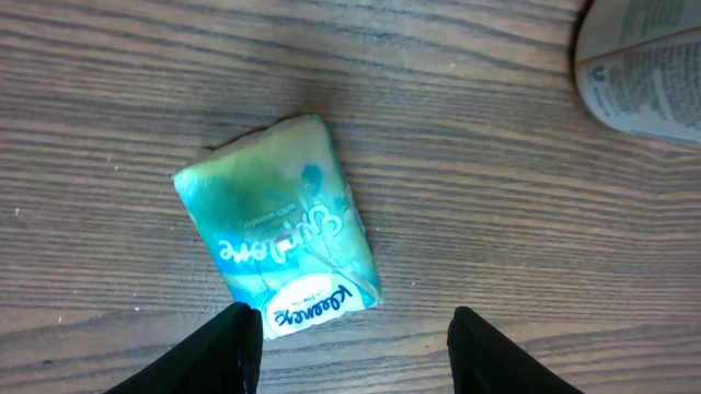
Relative to the jaws, the side-to-side position of the green packet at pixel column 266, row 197 is 2.7 centimetres left.
The along-axis distance from the fingertips to the green packet works out to 3.3 centimetres.
